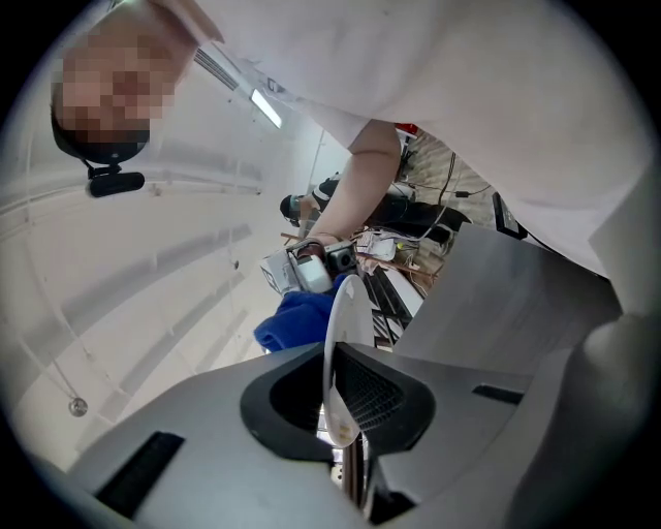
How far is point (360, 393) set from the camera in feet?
0.249

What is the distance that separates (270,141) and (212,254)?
3059mm

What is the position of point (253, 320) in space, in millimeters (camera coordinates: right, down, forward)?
(-2640, 1861, 4903)

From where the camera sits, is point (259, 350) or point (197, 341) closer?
point (197, 341)

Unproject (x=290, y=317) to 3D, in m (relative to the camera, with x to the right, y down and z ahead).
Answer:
(-0.035, 0.045, 0.132)

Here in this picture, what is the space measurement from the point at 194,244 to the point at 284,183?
2.695m

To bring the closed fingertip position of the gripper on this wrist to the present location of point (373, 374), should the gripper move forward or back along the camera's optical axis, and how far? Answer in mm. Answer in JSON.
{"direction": "back", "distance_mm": 42}

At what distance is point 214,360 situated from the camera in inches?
125.76

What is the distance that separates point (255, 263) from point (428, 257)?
171.68 inches

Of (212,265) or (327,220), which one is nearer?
(327,220)

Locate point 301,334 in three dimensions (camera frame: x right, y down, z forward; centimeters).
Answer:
(-2.5, 5.8, 12.6)

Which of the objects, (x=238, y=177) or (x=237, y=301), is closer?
(x=238, y=177)

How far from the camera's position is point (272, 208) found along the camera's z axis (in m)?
4.006

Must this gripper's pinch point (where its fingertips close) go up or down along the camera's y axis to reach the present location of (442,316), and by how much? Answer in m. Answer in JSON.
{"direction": "down", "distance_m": 0.145}

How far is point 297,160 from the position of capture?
144.06 inches

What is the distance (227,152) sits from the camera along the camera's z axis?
6.935ft

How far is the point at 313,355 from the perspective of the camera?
8.4 cm

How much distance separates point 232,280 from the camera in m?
3.784

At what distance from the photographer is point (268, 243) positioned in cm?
430.5

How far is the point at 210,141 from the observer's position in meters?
1.671

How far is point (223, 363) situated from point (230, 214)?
4.120 metres

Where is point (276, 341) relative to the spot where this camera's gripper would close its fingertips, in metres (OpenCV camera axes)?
(-0.054, 0.010, 0.011)

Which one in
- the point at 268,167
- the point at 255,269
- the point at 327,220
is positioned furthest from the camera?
the point at 255,269

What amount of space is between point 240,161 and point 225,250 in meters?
1.968

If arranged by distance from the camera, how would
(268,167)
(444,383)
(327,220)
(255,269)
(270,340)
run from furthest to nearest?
1. (255,269)
2. (268,167)
3. (327,220)
4. (270,340)
5. (444,383)

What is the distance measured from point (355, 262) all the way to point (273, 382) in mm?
217

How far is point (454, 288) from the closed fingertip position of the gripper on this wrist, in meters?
0.599
